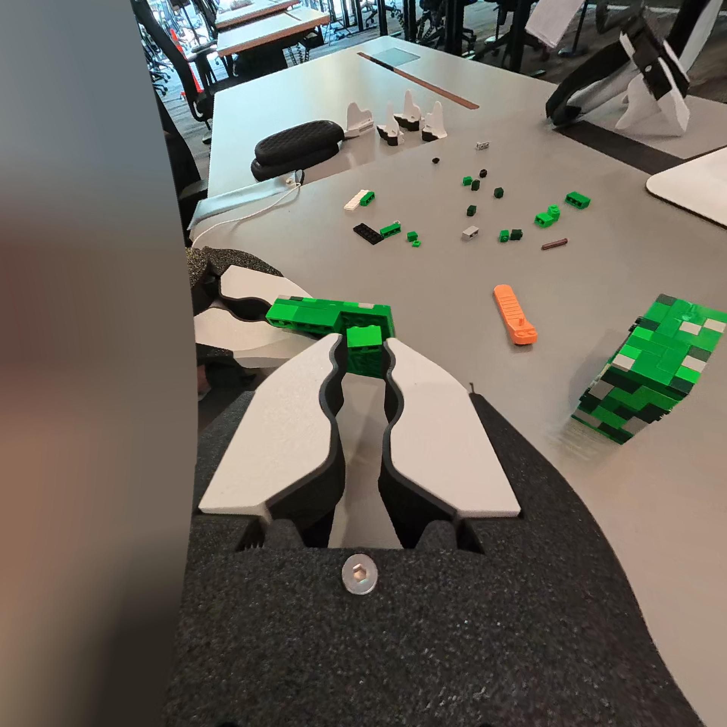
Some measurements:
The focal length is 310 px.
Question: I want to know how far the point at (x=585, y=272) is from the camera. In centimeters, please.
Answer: Approximately 28.6 cm.

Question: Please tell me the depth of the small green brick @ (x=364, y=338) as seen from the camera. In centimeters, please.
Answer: Its depth is about 14.2 cm.

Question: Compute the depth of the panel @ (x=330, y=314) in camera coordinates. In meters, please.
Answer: I'd estimate 0.150 m.

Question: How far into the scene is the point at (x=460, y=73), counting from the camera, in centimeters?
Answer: Its depth is about 79.4 cm.

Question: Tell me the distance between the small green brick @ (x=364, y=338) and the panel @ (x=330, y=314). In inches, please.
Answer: Roughly 0.9 in in a straight line.

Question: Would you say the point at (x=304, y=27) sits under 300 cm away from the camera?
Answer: Yep.

